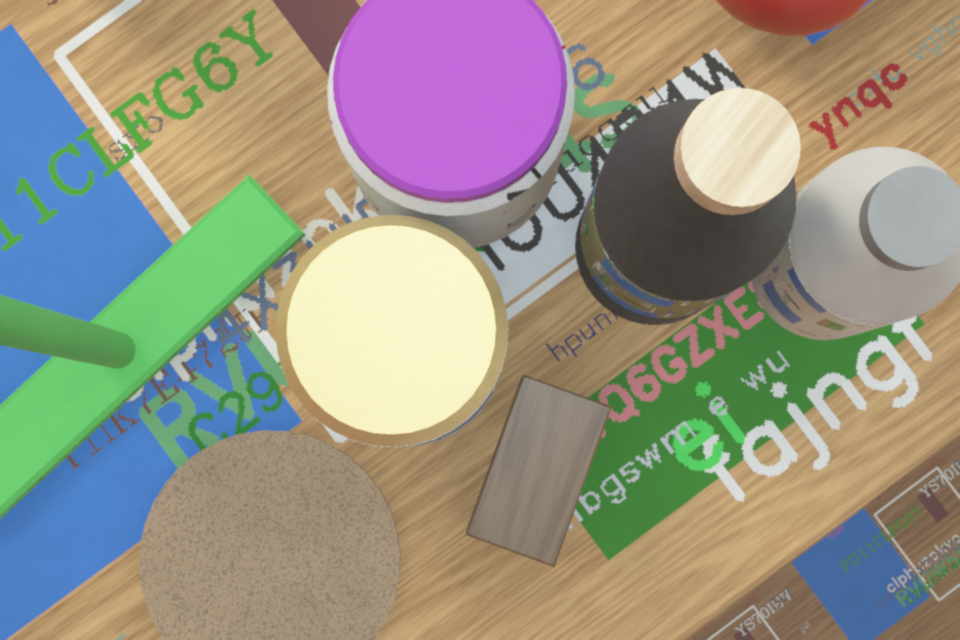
Confirm or deny: the can at column 392, row 331 is wider than 4 in.
Answer:
No.
Give me the range from the camera to the can at column 392, row 331. I need it in inches.
Answer:
22.7 in.
Report the depth value at the jar at column 453, row 110. I need it in inches.
Answer:
22.2 in.
